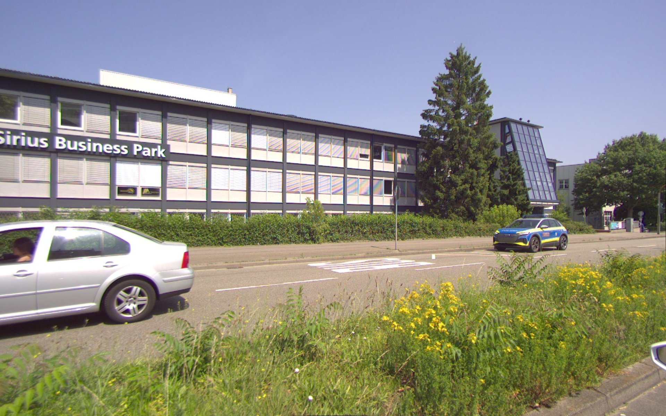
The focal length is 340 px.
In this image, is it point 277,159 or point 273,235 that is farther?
point 277,159

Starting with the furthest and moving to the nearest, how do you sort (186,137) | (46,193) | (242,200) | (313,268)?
(242,200) → (186,137) → (46,193) → (313,268)

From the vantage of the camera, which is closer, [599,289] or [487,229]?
[599,289]

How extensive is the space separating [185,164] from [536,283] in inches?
1041

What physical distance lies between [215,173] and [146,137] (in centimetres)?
543

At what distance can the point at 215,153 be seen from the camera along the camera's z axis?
27817 mm

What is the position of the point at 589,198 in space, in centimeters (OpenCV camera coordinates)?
(4485, -211, 6043)

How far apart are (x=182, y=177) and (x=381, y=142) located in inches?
794

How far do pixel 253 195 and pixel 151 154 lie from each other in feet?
27.1

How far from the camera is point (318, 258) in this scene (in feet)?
40.8

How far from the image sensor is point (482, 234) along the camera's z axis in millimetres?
23769

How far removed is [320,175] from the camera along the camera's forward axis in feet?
108

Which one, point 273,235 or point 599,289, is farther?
point 273,235

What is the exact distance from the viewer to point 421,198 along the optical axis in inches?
1373

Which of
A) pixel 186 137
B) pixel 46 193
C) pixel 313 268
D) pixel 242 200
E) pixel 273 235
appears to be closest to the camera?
pixel 313 268

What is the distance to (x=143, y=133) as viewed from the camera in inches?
991

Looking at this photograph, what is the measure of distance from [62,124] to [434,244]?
24.9m

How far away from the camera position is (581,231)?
30439mm

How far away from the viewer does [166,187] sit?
85.2 ft

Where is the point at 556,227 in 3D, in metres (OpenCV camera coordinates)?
(11.27, 0.86, 17.38)

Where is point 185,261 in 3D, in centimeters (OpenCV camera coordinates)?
(-229, 75, 520)

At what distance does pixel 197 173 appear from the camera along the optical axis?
89.0 feet

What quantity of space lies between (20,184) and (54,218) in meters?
13.4
